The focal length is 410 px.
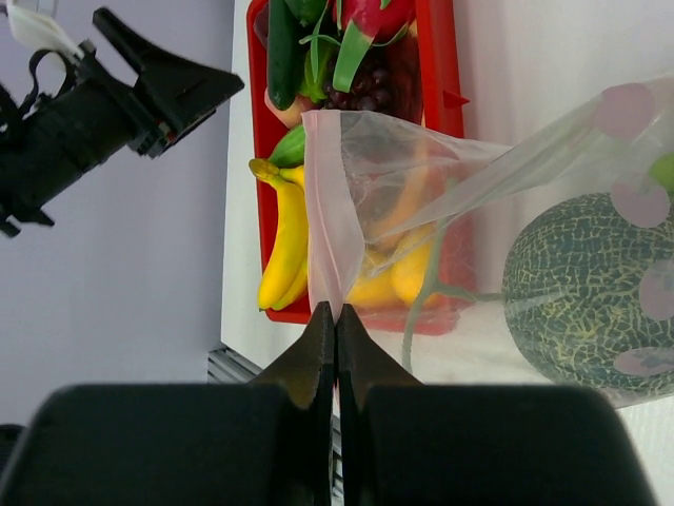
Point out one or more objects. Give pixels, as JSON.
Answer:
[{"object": "pink zipper", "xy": [318, 211]}, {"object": "melon", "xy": [574, 286]}]

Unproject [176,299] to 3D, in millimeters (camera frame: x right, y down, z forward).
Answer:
(-323, 83, 807)

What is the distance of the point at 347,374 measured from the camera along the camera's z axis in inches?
3.33

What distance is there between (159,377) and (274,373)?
0.83 meters

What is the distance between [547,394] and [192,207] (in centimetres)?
82.9

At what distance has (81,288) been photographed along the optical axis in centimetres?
69.0

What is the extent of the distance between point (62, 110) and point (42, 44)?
5.8 cm

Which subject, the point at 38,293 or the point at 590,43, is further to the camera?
the point at 38,293

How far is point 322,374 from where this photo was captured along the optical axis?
84 mm

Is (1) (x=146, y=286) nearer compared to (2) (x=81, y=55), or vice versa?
(2) (x=81, y=55)

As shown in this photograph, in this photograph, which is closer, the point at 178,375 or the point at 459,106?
the point at 459,106

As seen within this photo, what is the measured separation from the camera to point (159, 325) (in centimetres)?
79.2

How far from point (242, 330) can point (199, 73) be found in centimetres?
51.2

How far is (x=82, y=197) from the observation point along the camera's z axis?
0.67 meters

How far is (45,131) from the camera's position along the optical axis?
0.31 m

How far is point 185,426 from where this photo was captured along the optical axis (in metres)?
0.03

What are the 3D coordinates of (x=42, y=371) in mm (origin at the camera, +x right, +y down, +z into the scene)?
(-492, 187, 671)

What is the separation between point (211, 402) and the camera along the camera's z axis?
3.4 centimetres
